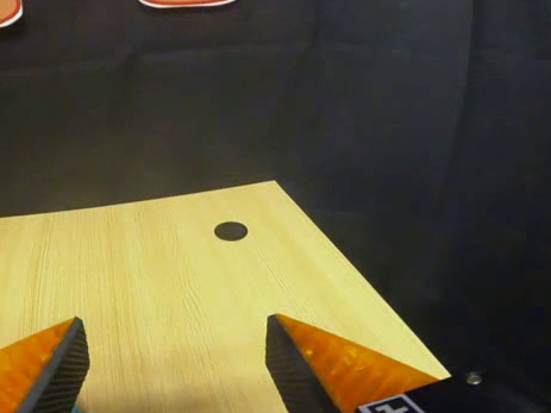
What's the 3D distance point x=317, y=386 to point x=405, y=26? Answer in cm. That's roughly 67.4 centimetres.
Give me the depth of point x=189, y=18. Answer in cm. Point x=189, y=18 sits about 46.4 centimetres away.
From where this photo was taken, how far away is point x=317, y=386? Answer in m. 0.107 metres or so.
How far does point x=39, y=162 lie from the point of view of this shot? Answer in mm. It's about 512 millimetres away.
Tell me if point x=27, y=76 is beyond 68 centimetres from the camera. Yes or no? No
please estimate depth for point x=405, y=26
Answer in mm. About 592 millimetres.
